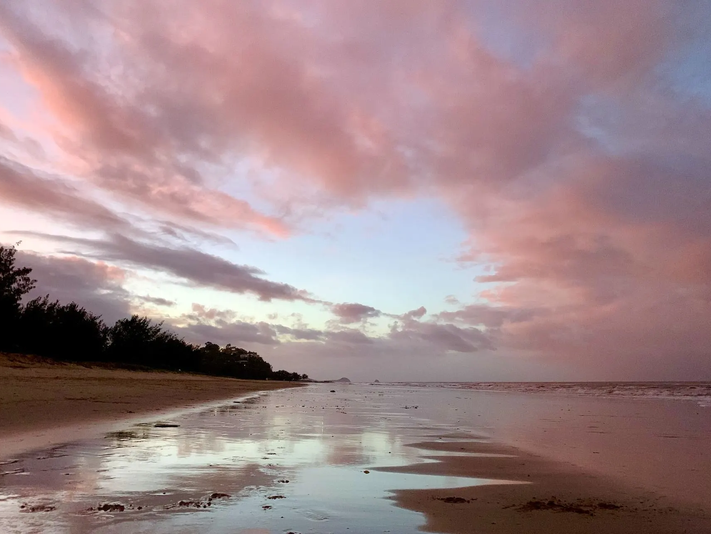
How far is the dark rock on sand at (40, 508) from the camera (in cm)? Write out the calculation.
Edges: (19, 507), (55, 507)
True size ≈ 35.0 cm
Apparent size = 55 - 19 = 36 px
Focal length ≈ 470 px
Depth = focal length · true size / apparent size = 470 · 35.0 / 36 = 456.9 cm
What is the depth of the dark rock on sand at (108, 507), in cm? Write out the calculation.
Edges: (96, 508), (125, 508)
True size ≈ 29.2 cm
Apparent size = 125 - 96 = 29 px
Depth = focal length · true size / apparent size = 470 · 29.2 / 29 = 473.2 cm
